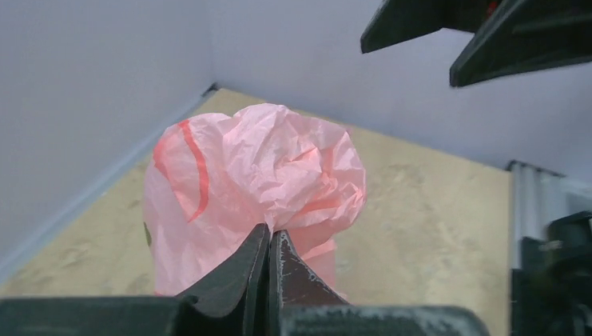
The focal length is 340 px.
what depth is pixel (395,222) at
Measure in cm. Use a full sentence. Relative to the camera, pixel (395,222) sits at a depth of 60.9 cm.
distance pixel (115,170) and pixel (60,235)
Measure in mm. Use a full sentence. The Euclidean distance from pixel (115,170) to pixel (60,235) measures 159 mm.
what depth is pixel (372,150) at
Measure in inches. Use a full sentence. Seen from the camera, pixel (372,150) lies at a depth of 29.2 in.
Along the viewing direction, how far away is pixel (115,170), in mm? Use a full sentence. In camera coordinates, pixel (115,170) has a depth of 669 mm.
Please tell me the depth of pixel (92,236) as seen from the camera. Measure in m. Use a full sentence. The z-distance from the camera to pixel (92,236) is 0.562 m.
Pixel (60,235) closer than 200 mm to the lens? no
